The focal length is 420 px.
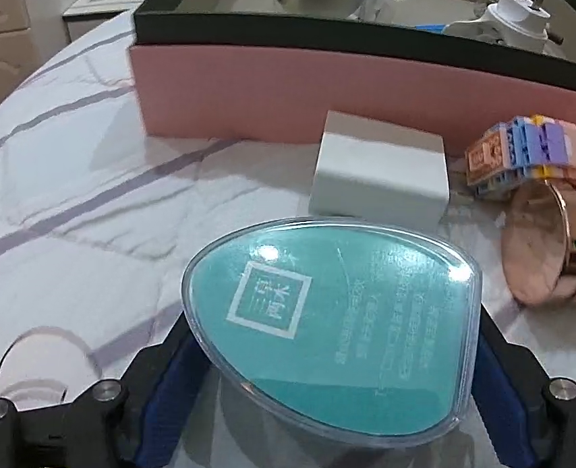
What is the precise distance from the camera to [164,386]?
0.082 metres

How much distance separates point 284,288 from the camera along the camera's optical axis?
0.306 feet

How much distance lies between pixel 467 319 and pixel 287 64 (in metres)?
0.110

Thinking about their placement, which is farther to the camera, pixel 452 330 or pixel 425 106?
pixel 425 106

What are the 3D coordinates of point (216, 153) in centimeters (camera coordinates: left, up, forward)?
(3.0, 3.3, 17.1)

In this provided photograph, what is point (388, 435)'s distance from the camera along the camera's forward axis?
7.5 centimetres

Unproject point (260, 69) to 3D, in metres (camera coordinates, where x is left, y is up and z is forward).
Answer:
(0.011, 0.062, 0.149)

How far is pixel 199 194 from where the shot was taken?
0.515 ft

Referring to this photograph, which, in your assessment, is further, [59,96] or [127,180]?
[59,96]

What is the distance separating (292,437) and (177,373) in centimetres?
4.0

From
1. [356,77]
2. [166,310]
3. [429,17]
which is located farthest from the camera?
[429,17]

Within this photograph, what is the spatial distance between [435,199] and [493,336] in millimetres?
62

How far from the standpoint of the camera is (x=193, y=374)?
0.327ft

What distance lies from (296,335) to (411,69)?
11.0 centimetres

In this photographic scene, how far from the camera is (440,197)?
138 mm

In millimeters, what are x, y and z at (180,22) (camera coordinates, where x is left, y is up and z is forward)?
(42, 78, 138)

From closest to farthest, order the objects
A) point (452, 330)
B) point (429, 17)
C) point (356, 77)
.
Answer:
point (452, 330) < point (356, 77) < point (429, 17)

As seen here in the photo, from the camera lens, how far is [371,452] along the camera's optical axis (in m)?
0.103

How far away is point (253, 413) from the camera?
11.0 cm

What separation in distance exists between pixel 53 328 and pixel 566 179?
0.182 m

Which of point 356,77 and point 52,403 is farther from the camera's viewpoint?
point 356,77

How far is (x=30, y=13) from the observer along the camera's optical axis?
746 mm

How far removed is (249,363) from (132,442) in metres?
0.030
